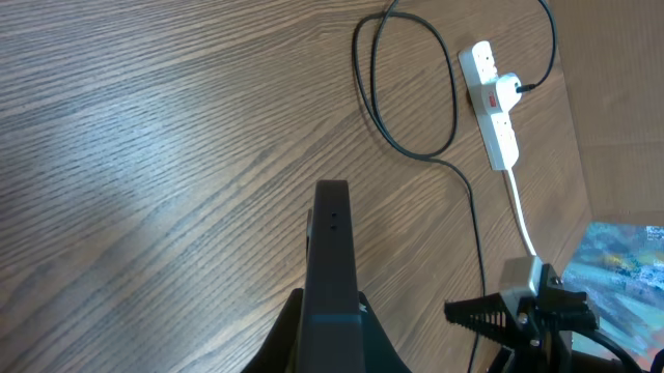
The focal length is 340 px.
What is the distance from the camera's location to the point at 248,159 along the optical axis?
0.31 metres

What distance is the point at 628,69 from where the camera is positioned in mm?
697

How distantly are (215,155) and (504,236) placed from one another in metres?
0.52

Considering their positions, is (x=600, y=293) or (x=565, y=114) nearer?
(x=565, y=114)

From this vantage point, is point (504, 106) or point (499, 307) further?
point (504, 106)

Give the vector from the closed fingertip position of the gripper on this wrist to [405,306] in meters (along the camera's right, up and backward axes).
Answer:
(0.094, -0.121, -0.341)

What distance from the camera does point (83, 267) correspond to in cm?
23.3

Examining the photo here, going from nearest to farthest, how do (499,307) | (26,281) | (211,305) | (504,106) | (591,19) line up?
(26,281) → (211,305) → (499,307) → (504,106) → (591,19)

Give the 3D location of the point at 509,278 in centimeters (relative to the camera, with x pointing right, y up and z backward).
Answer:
(13.2, -6.8, -25.0)

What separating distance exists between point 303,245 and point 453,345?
320 mm

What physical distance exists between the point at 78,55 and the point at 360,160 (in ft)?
0.88

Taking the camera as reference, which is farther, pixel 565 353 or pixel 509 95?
pixel 509 95

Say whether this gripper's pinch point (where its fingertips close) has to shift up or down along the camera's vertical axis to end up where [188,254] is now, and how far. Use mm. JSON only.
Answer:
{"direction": "down", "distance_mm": 21}

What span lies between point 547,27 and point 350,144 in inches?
25.27

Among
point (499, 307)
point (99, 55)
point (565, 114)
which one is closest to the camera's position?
point (99, 55)

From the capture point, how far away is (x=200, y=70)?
0.28m

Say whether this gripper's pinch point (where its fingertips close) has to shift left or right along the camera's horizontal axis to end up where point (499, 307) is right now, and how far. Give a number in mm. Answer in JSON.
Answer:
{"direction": "right", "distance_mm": 157}

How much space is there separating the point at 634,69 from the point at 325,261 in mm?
903

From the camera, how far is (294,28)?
1.112 feet

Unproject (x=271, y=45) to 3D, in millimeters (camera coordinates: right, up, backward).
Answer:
(-59, 137, -323)

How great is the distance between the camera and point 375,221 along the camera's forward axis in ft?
1.32

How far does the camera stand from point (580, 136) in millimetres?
824

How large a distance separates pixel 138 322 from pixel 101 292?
3.6 centimetres

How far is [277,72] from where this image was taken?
1.072ft

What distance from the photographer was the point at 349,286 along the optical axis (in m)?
0.08

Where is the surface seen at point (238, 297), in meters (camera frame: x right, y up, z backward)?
(-0.085, -0.099, -0.300)

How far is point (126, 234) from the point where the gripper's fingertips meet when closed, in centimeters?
21.7
